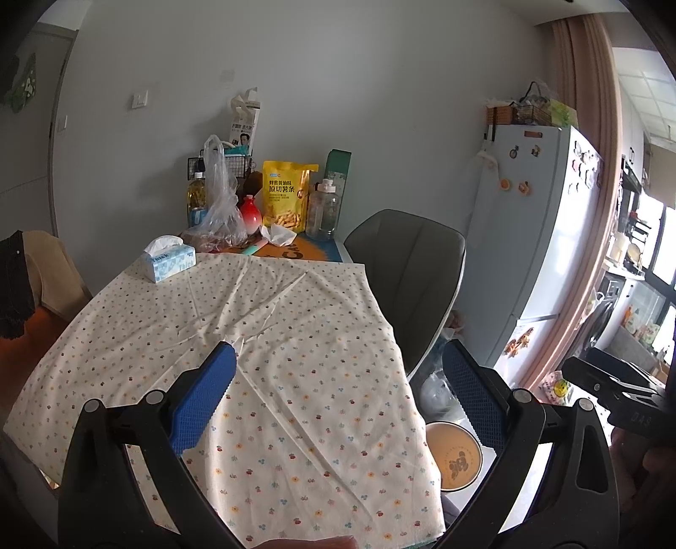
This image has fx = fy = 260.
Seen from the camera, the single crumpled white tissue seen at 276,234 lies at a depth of 920 millimetres.
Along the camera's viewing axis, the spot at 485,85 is 964 millimetres out.
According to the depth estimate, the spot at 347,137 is 1053 millimetres from the camera.
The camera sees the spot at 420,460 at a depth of 256 millimetres.
